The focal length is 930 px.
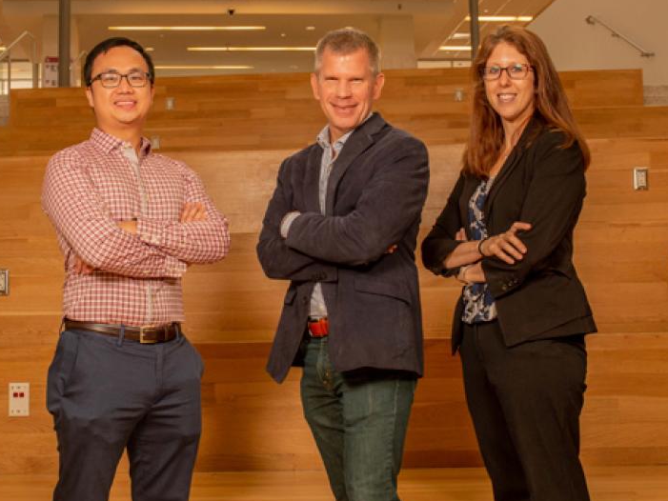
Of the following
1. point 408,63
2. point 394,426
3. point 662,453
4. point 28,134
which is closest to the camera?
point 394,426

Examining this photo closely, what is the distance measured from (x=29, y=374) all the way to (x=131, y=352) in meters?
1.37

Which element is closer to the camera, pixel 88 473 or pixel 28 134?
pixel 88 473

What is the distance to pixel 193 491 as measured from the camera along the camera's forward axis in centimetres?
279

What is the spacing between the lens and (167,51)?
1468cm

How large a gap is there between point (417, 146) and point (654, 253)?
1.73m

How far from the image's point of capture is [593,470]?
9.65ft

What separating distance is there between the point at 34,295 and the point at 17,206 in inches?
14.7

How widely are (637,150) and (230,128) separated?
9.93 ft

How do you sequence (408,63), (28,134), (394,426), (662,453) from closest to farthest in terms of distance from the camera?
(394,426) < (662,453) < (28,134) < (408,63)

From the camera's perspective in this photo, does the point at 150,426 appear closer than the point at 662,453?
Yes

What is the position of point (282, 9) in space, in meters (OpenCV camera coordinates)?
(-0.68, -3.20, 12.27)

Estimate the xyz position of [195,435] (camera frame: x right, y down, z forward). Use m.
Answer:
(-0.28, 0.38, 1.89)

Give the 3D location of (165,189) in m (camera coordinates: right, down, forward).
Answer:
(-0.36, -0.13, 1.97)

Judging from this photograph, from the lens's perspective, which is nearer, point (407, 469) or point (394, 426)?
point (394, 426)

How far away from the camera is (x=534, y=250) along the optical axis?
183 cm

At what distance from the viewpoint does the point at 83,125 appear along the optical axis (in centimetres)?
581

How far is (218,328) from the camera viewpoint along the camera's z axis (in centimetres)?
325

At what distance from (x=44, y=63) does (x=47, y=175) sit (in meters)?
7.16

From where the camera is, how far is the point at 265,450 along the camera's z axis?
9.99 feet

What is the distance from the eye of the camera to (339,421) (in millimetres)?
1877

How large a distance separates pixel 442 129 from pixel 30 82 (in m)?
7.98

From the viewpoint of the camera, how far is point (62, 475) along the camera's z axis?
1.79 metres
